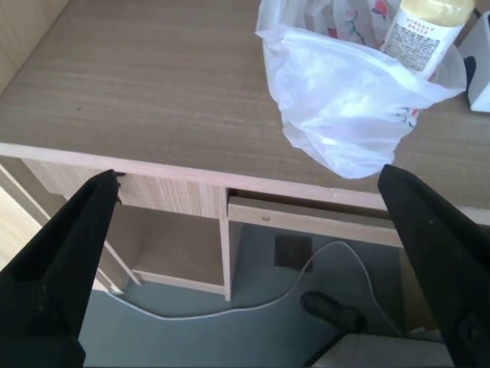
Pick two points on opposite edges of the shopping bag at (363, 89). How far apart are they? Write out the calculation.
Actual span ≈ 19.4 cm
Endpoints: (269, 89), (464, 89)
Apparent span = 464 − 269 = 195 px
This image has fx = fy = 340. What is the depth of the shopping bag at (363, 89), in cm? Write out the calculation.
Distance = focal length × actual span / apparent span = 340 × 19.4 / 195 = 33.8 cm
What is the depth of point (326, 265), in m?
1.02
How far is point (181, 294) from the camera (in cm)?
100.0
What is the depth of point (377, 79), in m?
0.31
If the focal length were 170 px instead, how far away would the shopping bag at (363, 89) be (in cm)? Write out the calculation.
Distance = focal length × actual span / apparent span = 170 × 19.4 / 195 = 16.9 cm
